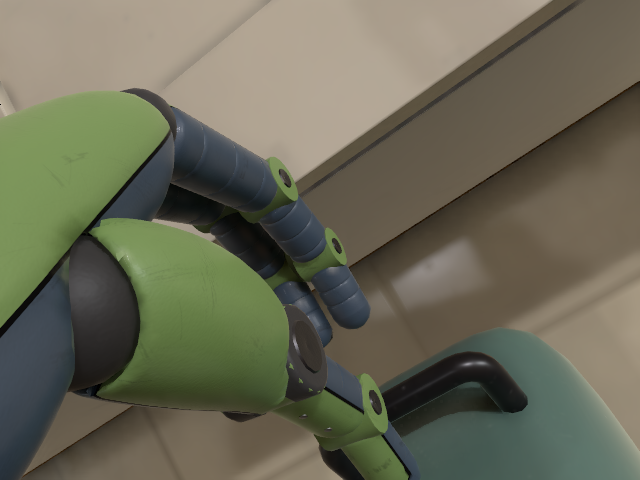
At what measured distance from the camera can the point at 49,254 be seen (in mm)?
72

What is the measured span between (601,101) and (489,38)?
0.311 metres

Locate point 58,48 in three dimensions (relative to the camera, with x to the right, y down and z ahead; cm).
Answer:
(-12.7, -9.3, 28.0)

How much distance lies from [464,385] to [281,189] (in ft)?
0.393

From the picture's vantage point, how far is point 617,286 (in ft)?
1.609

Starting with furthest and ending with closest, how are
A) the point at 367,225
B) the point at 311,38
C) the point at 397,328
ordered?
the point at 397,328 → the point at 367,225 → the point at 311,38

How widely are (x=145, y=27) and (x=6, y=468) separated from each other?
0.242 m

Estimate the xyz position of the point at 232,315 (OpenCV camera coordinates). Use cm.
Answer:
(-1.4, 1.2, 9.3)

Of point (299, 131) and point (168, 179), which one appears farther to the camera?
point (299, 131)

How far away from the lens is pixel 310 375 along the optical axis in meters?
0.123

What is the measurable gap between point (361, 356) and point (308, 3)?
39.3 cm

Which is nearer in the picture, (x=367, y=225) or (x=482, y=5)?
(x=482, y=5)

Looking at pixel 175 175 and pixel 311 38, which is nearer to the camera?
pixel 175 175

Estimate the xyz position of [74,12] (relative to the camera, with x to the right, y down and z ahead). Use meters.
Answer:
(-0.118, -0.109, 0.278)

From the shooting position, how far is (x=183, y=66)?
258 mm

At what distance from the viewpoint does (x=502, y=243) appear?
0.521 meters

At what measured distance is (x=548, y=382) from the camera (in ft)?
0.736

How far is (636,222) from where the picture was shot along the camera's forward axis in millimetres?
487

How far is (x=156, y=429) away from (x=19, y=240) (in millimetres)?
618

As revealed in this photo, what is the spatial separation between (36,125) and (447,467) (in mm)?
185

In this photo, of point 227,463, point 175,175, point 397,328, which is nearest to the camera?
point 175,175

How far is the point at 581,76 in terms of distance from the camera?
1.107 feet

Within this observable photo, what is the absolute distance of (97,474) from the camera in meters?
0.657
